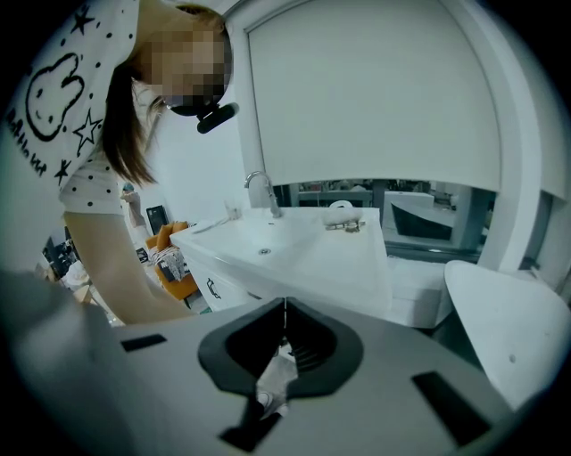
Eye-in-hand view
Q1. Judging from the image, how far is the point at (x=337, y=117) from the tap seen at (x=275, y=210) (m)?
A1. Around 0.626 metres, point to point.

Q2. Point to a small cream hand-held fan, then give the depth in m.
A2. There isn't a small cream hand-held fan in this view.

Q3. Estimate depth: the point at (x=299, y=151). [m]
A3. Close to 0.773 metres.

